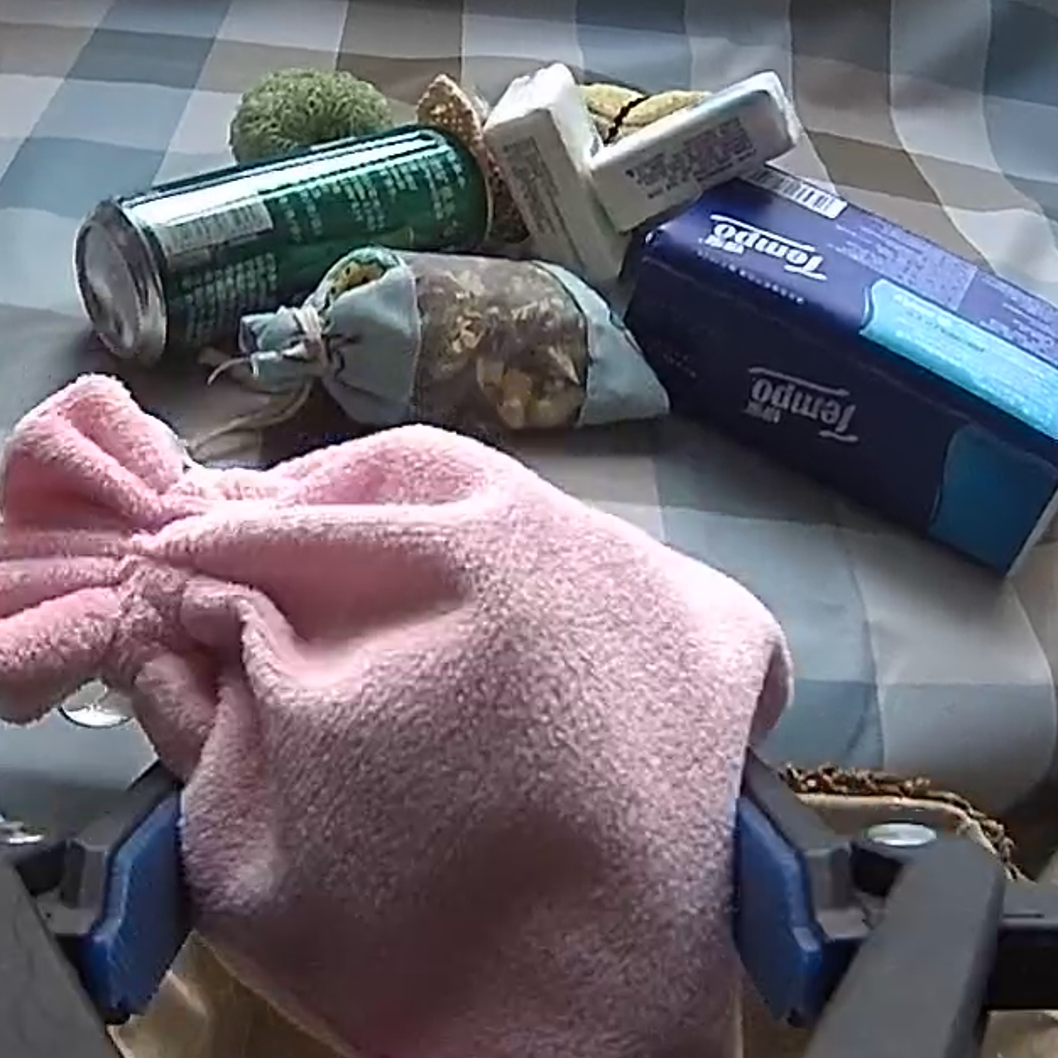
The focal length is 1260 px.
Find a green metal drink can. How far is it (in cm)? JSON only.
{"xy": [179, 259], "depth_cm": 37.4}
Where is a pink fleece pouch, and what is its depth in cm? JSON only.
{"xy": [452, 717], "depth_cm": 11.7}
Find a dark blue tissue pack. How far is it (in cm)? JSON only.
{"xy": [798, 320], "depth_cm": 39.1}
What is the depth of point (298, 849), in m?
0.118
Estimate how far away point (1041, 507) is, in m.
0.373
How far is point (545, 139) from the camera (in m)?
0.438
